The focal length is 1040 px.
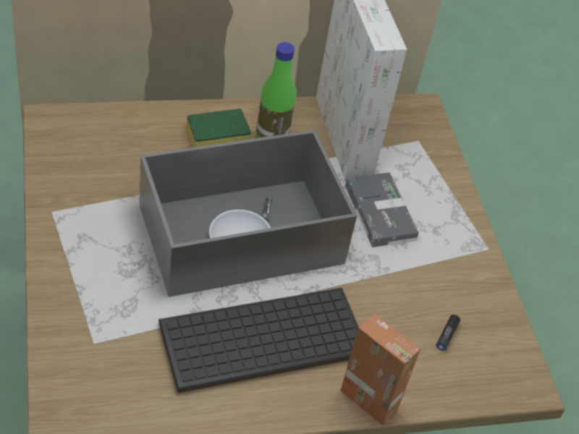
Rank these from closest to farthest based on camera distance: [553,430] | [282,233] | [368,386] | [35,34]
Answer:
[368,386] → [282,233] → [35,34] → [553,430]

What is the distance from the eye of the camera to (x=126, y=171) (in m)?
1.814

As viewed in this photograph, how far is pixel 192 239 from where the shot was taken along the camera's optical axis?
1.722m

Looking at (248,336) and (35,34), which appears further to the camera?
(35,34)

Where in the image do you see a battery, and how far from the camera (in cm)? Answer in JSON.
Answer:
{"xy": [448, 332], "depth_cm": 164.0}

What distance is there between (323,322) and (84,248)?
406 millimetres

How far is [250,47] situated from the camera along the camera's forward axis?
6.717ft

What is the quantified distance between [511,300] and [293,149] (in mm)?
442

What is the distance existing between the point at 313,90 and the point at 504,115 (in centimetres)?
105.8

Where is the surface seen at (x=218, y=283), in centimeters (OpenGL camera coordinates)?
(-11.3, -10.6, -165.7)

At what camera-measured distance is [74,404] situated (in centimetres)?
149.4

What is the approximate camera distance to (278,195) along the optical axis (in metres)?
1.813

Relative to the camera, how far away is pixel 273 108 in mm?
1789

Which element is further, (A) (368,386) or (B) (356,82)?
(B) (356,82)

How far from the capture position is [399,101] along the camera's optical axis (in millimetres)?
2028

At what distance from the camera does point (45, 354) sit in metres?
1.544

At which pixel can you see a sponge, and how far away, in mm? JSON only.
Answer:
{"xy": [217, 127], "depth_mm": 1864}

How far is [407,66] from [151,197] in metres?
0.747

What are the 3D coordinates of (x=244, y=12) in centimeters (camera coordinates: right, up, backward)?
(-8.4, 38.8, -198.2)
